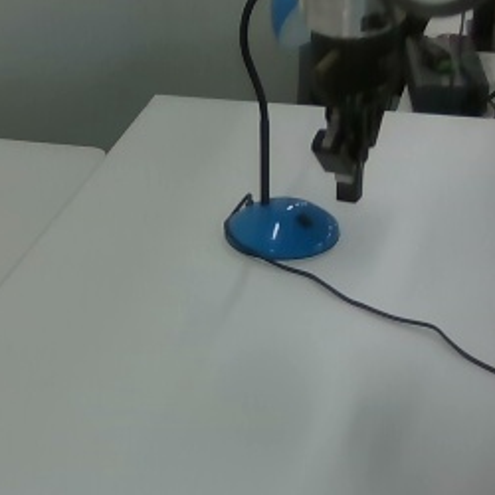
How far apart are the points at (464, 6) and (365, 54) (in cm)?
14.8
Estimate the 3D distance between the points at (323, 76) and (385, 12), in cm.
7.9
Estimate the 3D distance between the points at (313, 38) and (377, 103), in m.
0.09
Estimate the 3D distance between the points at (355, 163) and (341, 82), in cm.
9.4
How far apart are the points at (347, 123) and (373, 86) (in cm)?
3.9
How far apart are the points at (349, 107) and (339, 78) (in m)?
0.03
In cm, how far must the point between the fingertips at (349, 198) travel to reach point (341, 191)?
2.1
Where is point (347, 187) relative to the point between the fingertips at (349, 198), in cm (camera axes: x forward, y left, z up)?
-2.4, 0.7, 0.7
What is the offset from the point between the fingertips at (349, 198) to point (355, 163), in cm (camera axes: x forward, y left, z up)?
-4.6, 0.5, 2.5
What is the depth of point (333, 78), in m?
1.06
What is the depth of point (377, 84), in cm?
105.4
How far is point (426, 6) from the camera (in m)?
0.90
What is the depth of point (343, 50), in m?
1.05
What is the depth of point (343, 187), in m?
1.15
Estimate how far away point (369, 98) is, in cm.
110.2
